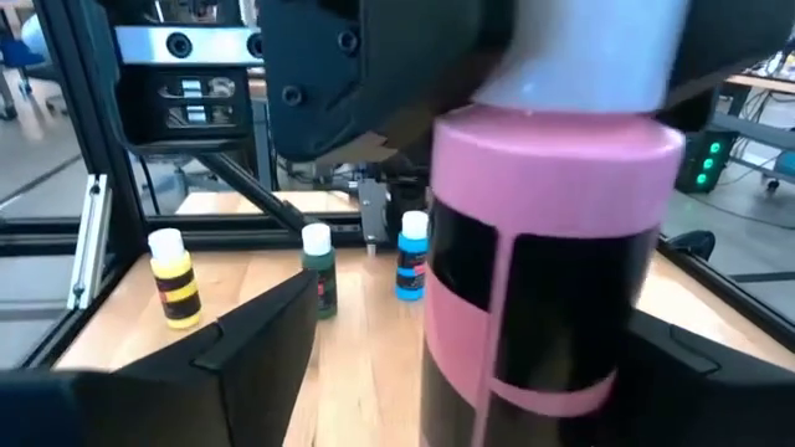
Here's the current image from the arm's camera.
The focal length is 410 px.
Does nudging the white cap located at (316, 234) toward the left edge of the picture mean closing in on the pink paint bottle located at (555, 160) sideways?
(a) no
(b) yes
a
Is the list [the white cap located at (316, 234), the pink paint bottle located at (555, 160)] already sorted by image x from largest to smallest, with x growing rightward?
(a) yes
(b) no
b
